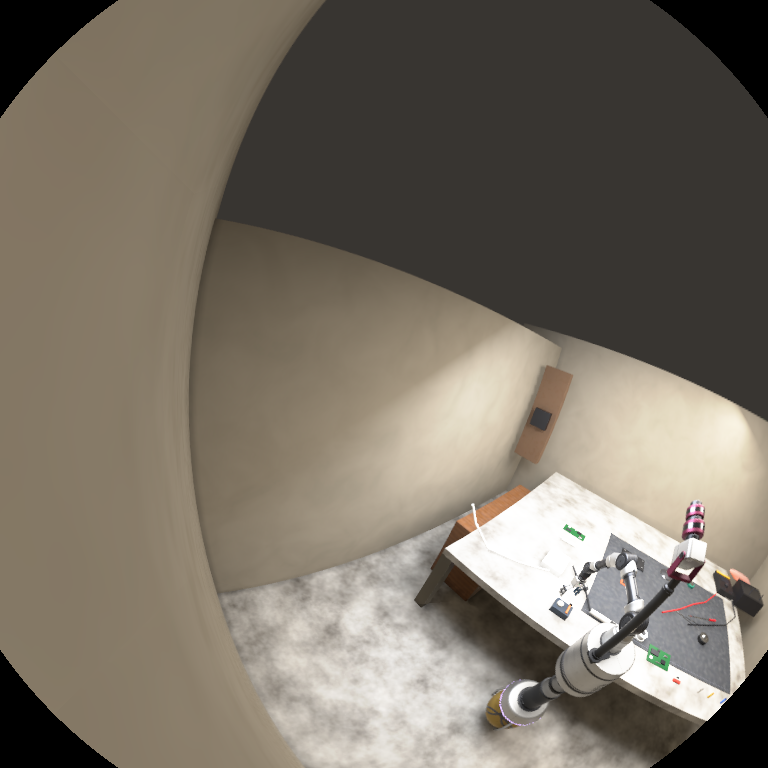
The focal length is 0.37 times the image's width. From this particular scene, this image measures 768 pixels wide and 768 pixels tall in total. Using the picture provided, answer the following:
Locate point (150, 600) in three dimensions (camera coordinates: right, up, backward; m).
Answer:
(-0.047, -0.043, -0.030)

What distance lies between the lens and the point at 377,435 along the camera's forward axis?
182.5 cm

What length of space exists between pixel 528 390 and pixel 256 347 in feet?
10.03

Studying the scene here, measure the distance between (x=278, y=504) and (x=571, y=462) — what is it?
3754 mm

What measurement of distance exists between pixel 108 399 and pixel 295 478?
1687 millimetres

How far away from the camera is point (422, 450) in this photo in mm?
2190

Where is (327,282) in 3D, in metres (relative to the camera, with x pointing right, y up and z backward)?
(-0.269, 0.484, -1.264)

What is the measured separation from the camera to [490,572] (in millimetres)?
1528

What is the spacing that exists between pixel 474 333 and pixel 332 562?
2243 millimetres

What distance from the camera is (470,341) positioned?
2072 millimetres

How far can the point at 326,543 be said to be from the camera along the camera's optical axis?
6.322 ft

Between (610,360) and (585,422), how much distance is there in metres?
0.92

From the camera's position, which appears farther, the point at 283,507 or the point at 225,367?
the point at 283,507

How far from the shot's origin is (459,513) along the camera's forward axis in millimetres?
3214

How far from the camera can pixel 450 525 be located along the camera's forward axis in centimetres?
303.0

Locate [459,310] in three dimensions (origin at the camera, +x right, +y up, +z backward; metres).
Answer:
(0.529, 0.515, -1.879)

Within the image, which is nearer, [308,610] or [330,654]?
[330,654]

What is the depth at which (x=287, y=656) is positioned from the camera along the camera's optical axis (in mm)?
1166

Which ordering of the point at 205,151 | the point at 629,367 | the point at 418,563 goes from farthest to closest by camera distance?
the point at 629,367
the point at 418,563
the point at 205,151

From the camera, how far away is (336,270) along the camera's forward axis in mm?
1267

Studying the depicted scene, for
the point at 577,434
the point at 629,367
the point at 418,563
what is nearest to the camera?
the point at 418,563

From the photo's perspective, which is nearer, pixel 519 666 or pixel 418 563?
pixel 519 666

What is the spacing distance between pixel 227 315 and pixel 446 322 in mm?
1353
